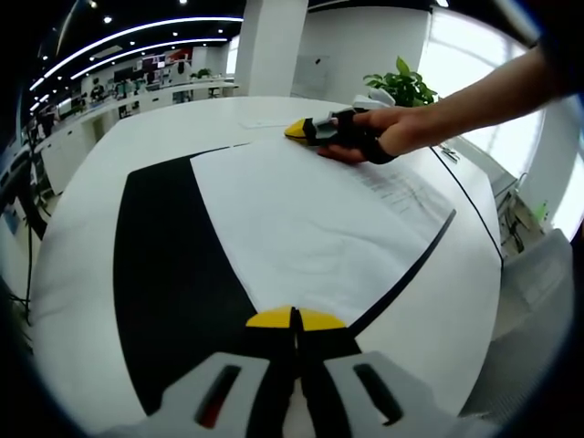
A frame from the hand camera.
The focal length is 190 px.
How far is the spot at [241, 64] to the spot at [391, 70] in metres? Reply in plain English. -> That's roughly 2.129 m.
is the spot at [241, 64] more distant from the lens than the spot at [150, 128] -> Yes
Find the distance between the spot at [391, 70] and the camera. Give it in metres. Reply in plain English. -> 1.747 m, roughly.
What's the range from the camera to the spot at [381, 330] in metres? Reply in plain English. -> About 0.117 m.
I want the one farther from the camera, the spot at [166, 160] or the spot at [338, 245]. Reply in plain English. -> I'd go with the spot at [166, 160].
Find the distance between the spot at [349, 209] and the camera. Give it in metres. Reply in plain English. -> The depth is 0.209 m.
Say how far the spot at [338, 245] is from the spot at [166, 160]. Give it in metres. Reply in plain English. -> I get 0.291 m.
